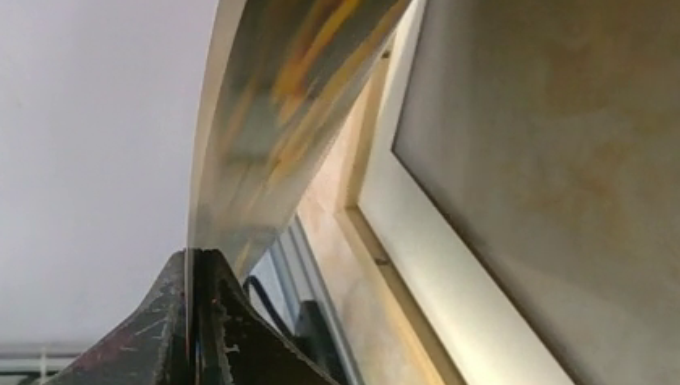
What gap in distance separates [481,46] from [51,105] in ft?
1.425

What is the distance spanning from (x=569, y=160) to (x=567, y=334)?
0.062m

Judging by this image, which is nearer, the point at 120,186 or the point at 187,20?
the point at 187,20

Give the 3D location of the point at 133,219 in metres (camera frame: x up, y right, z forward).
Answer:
(-0.028, -0.215, 0.706)

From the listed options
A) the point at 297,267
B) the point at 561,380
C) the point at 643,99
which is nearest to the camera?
the point at 643,99

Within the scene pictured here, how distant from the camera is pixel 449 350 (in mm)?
343

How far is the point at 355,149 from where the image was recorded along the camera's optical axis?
0.430m

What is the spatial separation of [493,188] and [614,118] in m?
0.075

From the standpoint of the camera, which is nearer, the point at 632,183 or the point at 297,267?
the point at 632,183

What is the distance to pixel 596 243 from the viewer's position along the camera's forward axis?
0.835 ft

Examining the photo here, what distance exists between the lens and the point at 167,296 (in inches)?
4.38

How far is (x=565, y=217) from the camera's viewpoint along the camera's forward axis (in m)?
0.269

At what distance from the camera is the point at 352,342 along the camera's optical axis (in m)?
0.469

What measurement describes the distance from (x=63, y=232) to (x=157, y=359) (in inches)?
25.94

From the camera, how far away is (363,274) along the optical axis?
0.453m

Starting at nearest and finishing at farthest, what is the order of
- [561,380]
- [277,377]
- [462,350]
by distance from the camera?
1. [277,377]
2. [561,380]
3. [462,350]

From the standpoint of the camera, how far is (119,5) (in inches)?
22.73

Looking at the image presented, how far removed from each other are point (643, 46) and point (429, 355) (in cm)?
17.2

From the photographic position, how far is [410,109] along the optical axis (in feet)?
1.273

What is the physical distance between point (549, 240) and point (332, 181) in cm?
24.5

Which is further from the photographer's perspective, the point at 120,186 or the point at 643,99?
the point at 120,186

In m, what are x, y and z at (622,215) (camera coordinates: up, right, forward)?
(-0.007, 0.089, 0.243)

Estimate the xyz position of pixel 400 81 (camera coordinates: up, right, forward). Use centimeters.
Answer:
(6.1, 3.1, 39.2)
